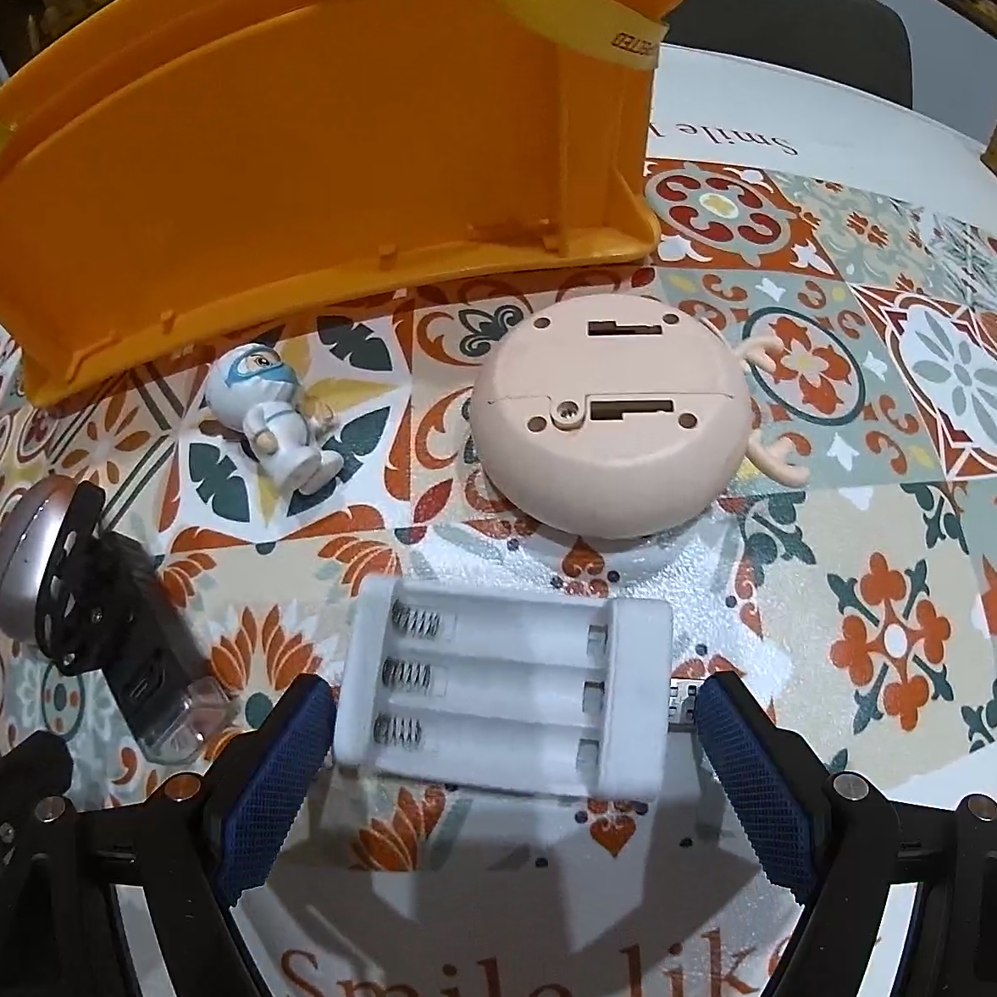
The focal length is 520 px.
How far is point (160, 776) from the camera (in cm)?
11.9
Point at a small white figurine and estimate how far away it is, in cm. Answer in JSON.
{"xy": [271, 418], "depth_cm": 12.9}
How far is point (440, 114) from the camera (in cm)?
11.1
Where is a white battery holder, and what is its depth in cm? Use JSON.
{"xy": [507, 689], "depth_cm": 12.0}
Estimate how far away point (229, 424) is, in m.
0.134
